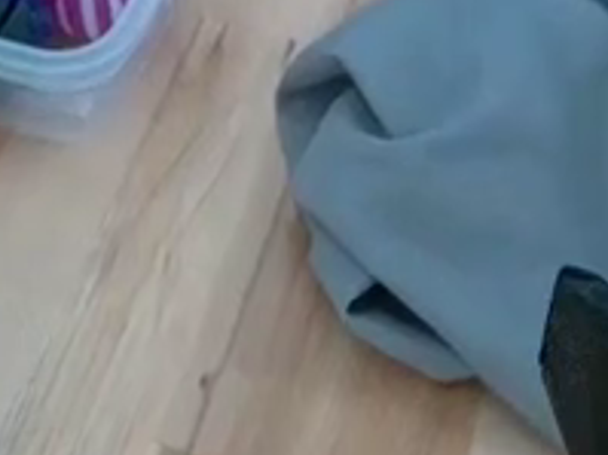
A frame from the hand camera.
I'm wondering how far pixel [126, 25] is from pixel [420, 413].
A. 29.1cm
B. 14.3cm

B

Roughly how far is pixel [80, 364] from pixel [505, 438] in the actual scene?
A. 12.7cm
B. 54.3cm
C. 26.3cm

A

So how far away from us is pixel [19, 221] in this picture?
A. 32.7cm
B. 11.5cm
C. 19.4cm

A

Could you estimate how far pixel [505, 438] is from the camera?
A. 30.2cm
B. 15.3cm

A

